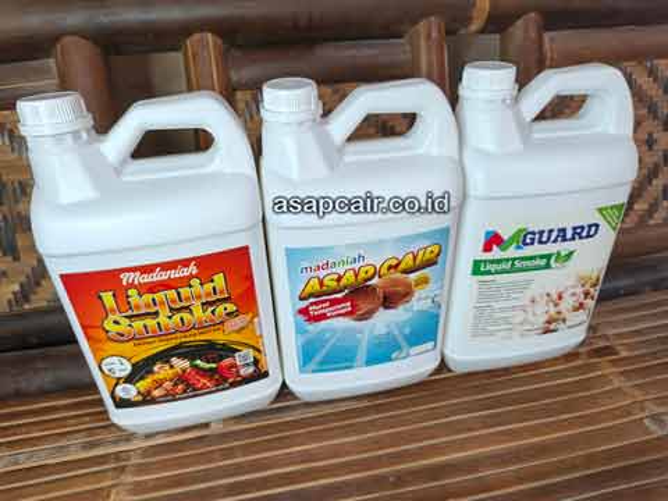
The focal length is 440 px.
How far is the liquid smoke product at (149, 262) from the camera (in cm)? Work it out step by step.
Endpoints: (136, 102), (177, 428)
Actual size ≈ 31.3 cm
Apparent size = sqrt((177 - 136)^2 + (428 - 102)^2) = 329 px
Depth = focal length * actual size / apparent size = 440 * 31.3 / 329 = 41.9 cm
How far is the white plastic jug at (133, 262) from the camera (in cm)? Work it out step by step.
Endpoints: (137, 101), (177, 428)
Actual size ≈ 31.3 cm
Apparent size = sqrt((177 - 137)^2 + (428 - 101)^2) = 329 px
Depth = focal length * actual size / apparent size = 440 * 31.3 / 329 = 41.9 cm
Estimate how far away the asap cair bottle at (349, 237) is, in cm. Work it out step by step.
Endpoints: (361, 85), (361, 394)
Actual size ≈ 31.1 cm
Apparent size = 394 - 85 = 309 px
Depth = focal length * actual size / apparent size = 440 * 31.1 / 309 = 44.3 cm
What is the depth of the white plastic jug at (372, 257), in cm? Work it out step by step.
Endpoints: (362, 85), (360, 394)
Actual size ≈ 31.1 cm
Apparent size = sqrt((362 - 360)^2 + (394 - 85)^2) = 309 px
Depth = focal length * actual size / apparent size = 440 * 31.1 / 309 = 44.3 cm
